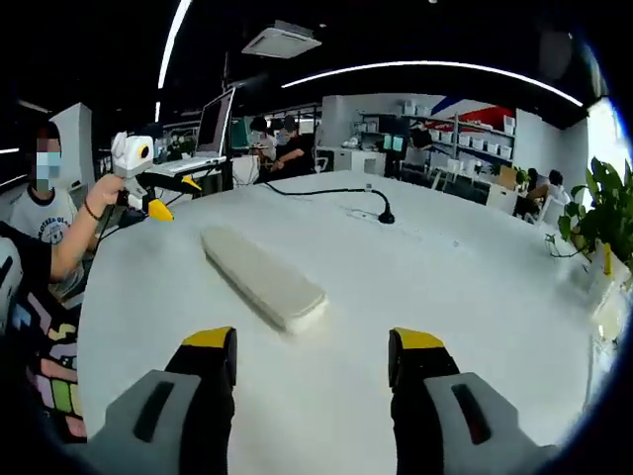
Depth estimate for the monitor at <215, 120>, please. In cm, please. about 63.2cm
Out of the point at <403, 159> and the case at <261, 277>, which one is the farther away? the point at <403, 159>
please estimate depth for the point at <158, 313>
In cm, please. about 18.5cm
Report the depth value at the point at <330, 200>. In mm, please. about 582mm
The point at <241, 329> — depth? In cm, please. about 18.6cm
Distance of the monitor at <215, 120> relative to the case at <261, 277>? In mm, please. about 708mm
